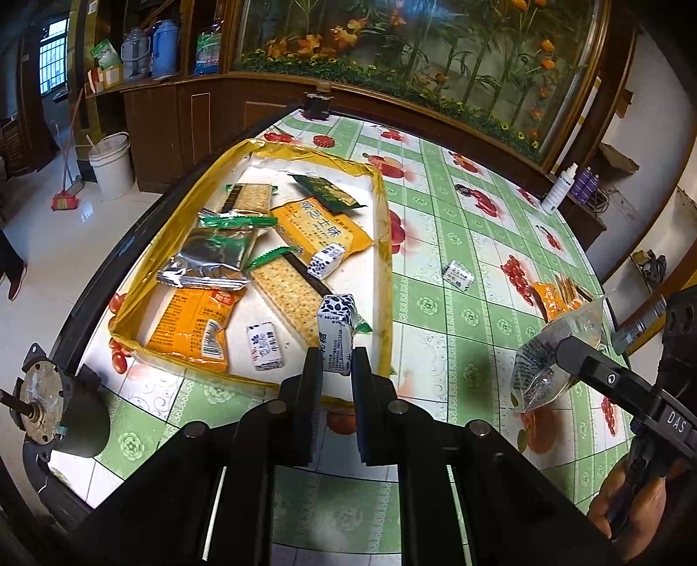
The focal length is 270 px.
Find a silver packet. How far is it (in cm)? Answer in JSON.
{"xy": [205, 261], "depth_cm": 18.5}
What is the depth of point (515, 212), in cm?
46.7
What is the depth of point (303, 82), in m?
0.97
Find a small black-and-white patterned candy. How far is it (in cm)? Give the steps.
Location: (336, 335)
Edges: (328, 372), (342, 294)
Span in pixels = √((342 − 328)² + (372 − 294)²) = 79 px
Real span ≈ 3.6 cm
Depth = focal length × real span ÷ span in pixels = 270 × 3.6 ÷ 79 = 12.3 cm
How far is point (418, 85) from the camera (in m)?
0.98
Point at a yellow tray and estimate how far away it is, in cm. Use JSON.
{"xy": [384, 261], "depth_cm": 23.5}
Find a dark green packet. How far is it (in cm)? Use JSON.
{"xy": [329, 192], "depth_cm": 28.6}
